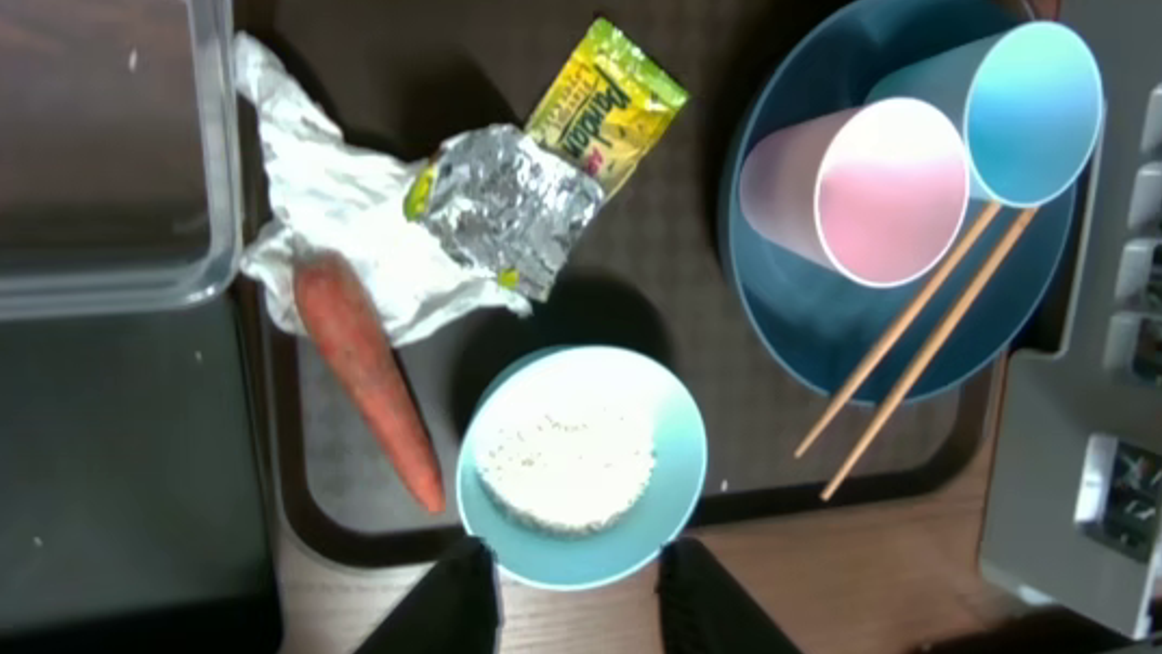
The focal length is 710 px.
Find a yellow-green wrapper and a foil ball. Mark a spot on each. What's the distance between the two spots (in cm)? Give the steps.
Yellow-green wrapper: pixel (609, 96), depth: about 33.4 cm
Foil ball: pixel (505, 204), depth: about 30.6 cm
Gap in the image plane: about 7.3 cm
Depth gap = 33.4 - 30.6 = 2.8 cm
Straight-line distance = sqrt(gap in the image plane^2 + depth gap^2) = sqrt(7.3^2 + 2.8^2) = 7.8 cm
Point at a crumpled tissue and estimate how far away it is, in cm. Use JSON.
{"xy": [340, 219], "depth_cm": 30.0}
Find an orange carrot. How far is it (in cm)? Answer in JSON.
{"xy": [362, 377], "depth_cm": 30.4}
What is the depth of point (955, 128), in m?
0.291
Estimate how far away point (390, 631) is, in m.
0.071
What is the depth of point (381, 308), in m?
0.319
